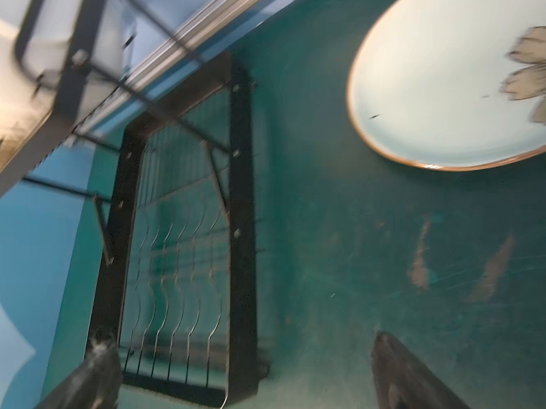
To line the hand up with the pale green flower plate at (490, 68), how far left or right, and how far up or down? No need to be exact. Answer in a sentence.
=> To face the pale green flower plate at (490, 68) head-on, the hand should translate 9 in right and 3 in up.
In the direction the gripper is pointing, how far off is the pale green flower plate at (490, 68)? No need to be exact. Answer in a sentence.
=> Measured along the approach axis, the fingertips are short of the pale green flower plate at (490, 68) by 7 in.
